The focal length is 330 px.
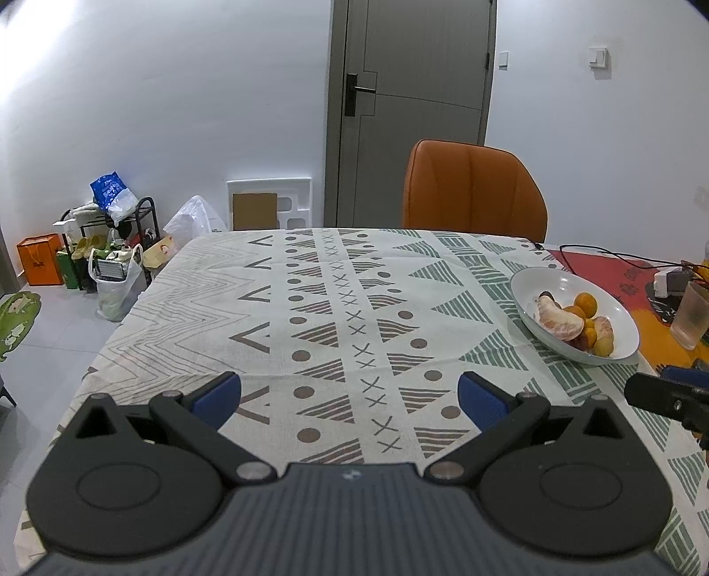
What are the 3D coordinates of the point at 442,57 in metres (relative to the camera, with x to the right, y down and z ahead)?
(0.477, -1.251, 1.350)

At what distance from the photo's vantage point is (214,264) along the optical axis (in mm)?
465

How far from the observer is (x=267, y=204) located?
1649 millimetres

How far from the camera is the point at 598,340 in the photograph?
0.32 meters

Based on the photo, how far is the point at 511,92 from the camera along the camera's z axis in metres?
1.28

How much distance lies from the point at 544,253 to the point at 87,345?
72.92 inches

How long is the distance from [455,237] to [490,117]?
1.39m

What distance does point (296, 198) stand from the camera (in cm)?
168.6

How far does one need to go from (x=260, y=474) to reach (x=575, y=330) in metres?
0.37

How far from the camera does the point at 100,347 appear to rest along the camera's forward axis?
125.2 cm

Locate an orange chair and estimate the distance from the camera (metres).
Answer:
(474, 191), 0.854 metres

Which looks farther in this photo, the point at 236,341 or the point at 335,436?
the point at 236,341

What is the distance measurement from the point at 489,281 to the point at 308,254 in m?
0.28

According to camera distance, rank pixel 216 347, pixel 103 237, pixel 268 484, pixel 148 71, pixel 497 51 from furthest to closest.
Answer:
pixel 103 237, pixel 497 51, pixel 148 71, pixel 216 347, pixel 268 484

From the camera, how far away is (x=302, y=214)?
1735mm

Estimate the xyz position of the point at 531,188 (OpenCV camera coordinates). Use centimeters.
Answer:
(52.4, -31.3, 82.2)

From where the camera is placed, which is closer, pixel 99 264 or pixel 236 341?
pixel 236 341

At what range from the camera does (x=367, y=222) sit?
1.82 m

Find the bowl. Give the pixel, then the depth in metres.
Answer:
[532, 284], 0.422 metres

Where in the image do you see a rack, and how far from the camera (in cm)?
(149, 208), 153.3 cm

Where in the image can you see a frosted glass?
(691, 317)
